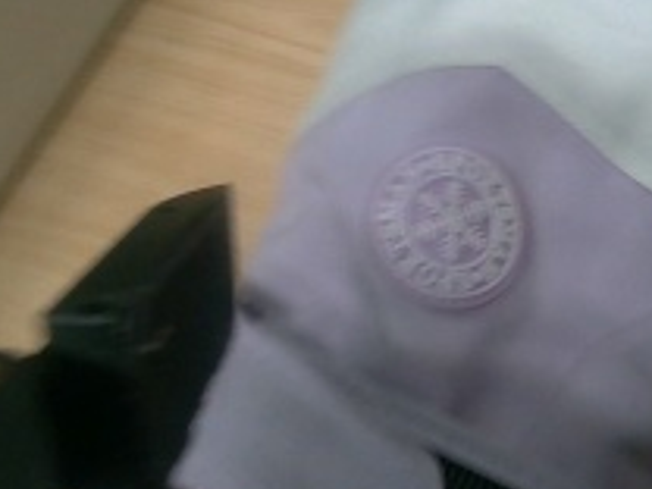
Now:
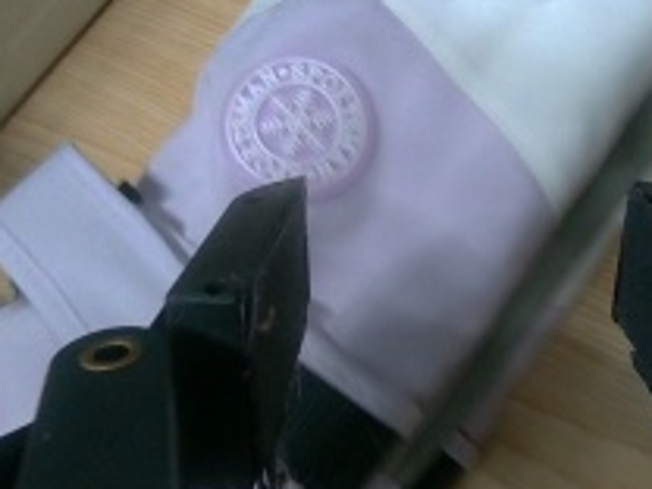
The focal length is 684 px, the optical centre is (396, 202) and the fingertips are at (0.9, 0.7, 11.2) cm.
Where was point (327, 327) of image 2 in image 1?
[530, 445]
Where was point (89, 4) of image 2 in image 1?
[62, 78]
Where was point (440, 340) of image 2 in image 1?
out of view
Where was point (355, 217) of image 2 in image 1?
[525, 315]
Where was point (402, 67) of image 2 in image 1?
[544, 143]
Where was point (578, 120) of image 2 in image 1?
out of view
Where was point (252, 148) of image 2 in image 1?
[408, 258]
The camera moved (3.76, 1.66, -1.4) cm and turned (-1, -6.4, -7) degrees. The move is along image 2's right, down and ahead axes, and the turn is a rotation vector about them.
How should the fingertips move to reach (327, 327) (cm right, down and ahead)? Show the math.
Match in image 1: (530, 445)
Lens distortion: small
Corrected for the turn = (530, 445) rotated by (1, 6.4, 7) degrees = (579, 457)
Shift in x = 579 - 327 = 252 px
Pixels from centre = 579 - 396 = 183 px
Depth = (focal length * move right - pixels from centre * move ahead) / shift = (684 * 3.76 - 183 * (-1.4)) / 252 = (2571.84 - (-256.2)) / 252 = 2828.04 / 252 = 11.2 cm
Right of the camera = (x - centre x) * depth / focal length = (327 - 396) * 11.2 / 684 = -1.1 cm
Down from the camera = (y - centre y) * depth / focal length = (327 - 202) * 11.2 / 684 = 2.0 cm
Offset = (right, down, depth) - fingertips = (-1.1, 2.0, 11.2) - (0.9, 0.7, 11.2) = (-2.0, 1.3, 0.0) cm
Is that point where the fingertips would close? maybe
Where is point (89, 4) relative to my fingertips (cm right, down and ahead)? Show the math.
Match in image 1: (62, 78)
Lens distortion: small
Corrected for the turn = (62, 78) rotated by (1, 6.4, 7) degrees = (168, 38)
Shift in x = 168 - 89 = 79 px
Pixels from centre = 168 - 396 = -228 px
Depth = (focal length * move right - pixels from centre * move ahead) / shift = (684 * 3.76 - (-228) * (-1.4)) / 79 = (2571.84 - 319.2) / 79 = 2252.64 / 79 = 28.5 cm
Right of the camera = (x - centre x) * depth / focal length = (89 - 396) * 28.5 / 684 = -12.8 cm
Down from the camera = (y - centre y) * depth / focal length = (4 - 202) * 28.5 / 684 = -8.2 cm
Offset = (right, down, depth) - fingertips = (-12.8, -8.2, 28.5) - (0.9, 0.7, 11.2) = (-13.7, -8.9, 17.3) cm
Is that point where the fingertips would close? no
